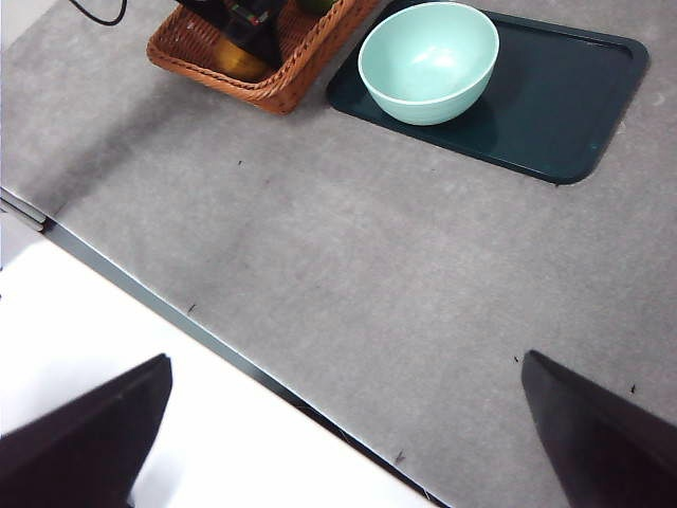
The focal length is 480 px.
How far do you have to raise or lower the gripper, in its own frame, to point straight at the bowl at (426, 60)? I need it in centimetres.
up: 7.8cm
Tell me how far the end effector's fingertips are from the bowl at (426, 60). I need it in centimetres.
41.3cm
